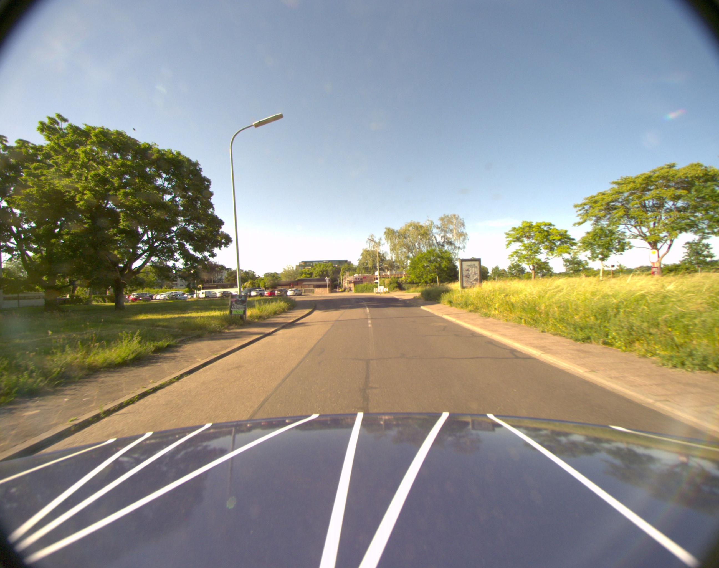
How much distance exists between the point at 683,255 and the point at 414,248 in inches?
2543

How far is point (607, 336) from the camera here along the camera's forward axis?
18.2ft

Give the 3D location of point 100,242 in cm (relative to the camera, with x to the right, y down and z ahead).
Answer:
(-2008, -340, 1945)

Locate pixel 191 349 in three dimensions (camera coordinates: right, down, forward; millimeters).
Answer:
(-4759, 1770, 7105)

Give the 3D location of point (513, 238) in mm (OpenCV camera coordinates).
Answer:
(25541, -8084, 42174)

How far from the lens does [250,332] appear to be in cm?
968

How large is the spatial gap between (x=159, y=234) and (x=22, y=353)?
17.4 meters

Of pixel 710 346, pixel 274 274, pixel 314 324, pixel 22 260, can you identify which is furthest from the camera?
pixel 274 274

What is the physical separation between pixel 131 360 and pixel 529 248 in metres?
46.7

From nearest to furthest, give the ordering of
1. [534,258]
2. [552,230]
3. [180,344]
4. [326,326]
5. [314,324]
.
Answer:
[180,344] → [326,326] → [314,324] → [552,230] → [534,258]

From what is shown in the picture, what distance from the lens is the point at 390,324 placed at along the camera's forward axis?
10354 millimetres

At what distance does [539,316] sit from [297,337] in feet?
25.8

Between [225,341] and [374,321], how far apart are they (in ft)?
19.3

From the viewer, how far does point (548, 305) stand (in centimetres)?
792

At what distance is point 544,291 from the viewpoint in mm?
12154

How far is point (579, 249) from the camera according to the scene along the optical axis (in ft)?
99.9

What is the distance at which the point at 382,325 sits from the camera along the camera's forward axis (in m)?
10.1

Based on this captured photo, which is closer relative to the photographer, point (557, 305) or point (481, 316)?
point (557, 305)

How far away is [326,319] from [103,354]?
8.32 m

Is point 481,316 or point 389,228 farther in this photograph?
point 389,228

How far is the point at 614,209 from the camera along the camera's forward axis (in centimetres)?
2920

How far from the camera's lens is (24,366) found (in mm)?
5366

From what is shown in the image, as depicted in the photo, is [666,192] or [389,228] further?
[389,228]
